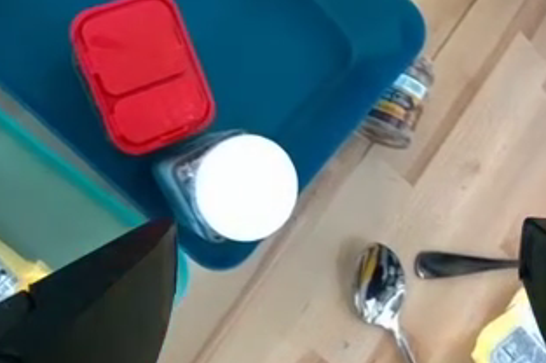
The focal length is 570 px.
Query: Is the red rectangular lidded box at column 142, row 70 more than 20 millimeters in width?
Result: yes
Query: In the picture, would the red rectangular lidded box at column 142, row 70 be moved right or left to get to the white-capped jar?
Result: right
Query: If the robot picked up the red rectangular lidded box at column 142, row 70 and carried it over to the white-capped jar, would it move up or down in the image?
Result: down
